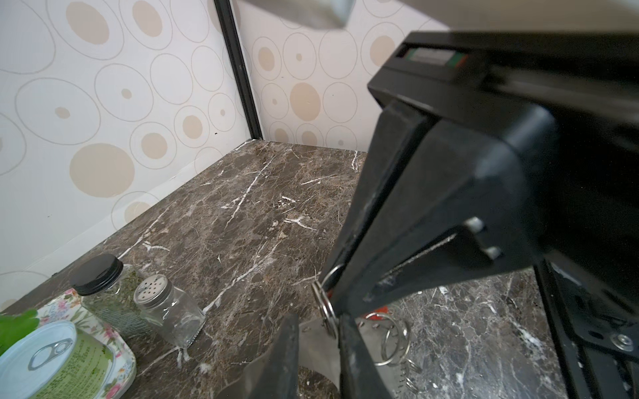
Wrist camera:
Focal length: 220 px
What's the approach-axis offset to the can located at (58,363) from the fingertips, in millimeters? about 67 millimeters
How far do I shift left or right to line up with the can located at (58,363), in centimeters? left by 25 centimeters
